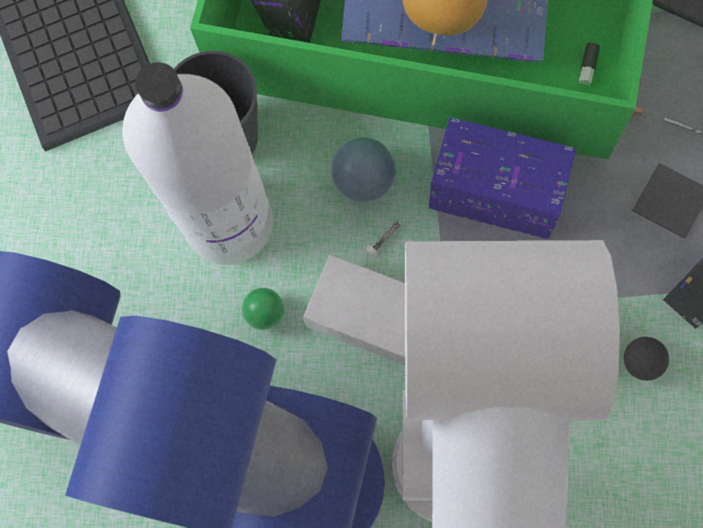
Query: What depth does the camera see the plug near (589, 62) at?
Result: 102.4 cm
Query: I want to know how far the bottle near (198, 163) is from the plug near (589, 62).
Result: 44.8 cm
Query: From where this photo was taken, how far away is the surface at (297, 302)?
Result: 98.9 cm
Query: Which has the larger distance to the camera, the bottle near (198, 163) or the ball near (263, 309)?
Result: the ball
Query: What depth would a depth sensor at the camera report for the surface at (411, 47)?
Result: 98.5 cm
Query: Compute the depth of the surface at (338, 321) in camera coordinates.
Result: 93.9 cm
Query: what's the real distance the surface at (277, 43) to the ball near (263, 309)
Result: 23.9 cm
